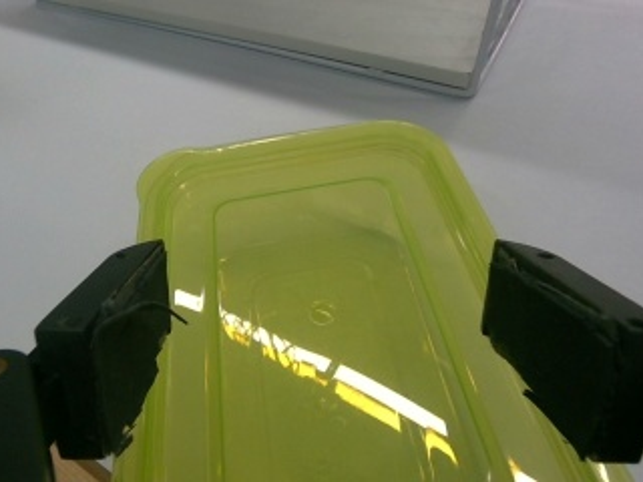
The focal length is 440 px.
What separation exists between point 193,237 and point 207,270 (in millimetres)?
21

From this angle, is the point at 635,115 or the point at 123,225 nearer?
the point at 123,225

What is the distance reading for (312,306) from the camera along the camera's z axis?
7.04 inches

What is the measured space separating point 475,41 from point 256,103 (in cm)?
13.7

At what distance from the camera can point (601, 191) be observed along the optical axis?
21.2 centimetres

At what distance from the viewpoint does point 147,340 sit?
0.079m

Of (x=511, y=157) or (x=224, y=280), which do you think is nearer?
(x=224, y=280)

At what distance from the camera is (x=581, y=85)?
0.856ft

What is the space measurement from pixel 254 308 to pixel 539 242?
12.6 centimetres

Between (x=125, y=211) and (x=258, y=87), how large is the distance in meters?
0.119

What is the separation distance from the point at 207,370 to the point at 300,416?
0.041 m

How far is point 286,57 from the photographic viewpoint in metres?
0.294

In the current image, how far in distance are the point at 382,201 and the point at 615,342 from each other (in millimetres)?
154

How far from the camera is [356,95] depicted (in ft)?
0.878

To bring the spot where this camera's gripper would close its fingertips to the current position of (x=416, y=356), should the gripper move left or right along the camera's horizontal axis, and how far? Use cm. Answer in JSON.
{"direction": "right", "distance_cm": 3.5}

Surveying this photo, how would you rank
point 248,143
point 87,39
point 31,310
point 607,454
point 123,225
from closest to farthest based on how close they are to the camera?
point 607,454, point 31,310, point 123,225, point 248,143, point 87,39

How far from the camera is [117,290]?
72 mm

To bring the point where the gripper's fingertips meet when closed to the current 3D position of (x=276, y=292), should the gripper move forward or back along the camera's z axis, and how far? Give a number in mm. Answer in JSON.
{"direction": "forward", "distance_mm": 71}

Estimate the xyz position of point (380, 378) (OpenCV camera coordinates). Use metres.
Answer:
(0.021, 0.049, 0.158)

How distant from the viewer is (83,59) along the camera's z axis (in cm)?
31.2

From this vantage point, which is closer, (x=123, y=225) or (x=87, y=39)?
(x=123, y=225)

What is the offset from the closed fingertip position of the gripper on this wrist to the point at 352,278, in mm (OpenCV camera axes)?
(13, 9, 74)

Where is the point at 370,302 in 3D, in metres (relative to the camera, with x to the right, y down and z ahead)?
(0.019, 0.025, 0.179)

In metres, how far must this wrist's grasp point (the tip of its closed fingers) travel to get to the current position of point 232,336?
0.076

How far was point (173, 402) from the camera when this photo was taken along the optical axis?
0.516 feet

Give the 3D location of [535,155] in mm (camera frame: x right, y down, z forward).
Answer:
(107, -43, 228)

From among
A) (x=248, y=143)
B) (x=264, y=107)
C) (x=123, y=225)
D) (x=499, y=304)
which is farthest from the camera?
(x=264, y=107)
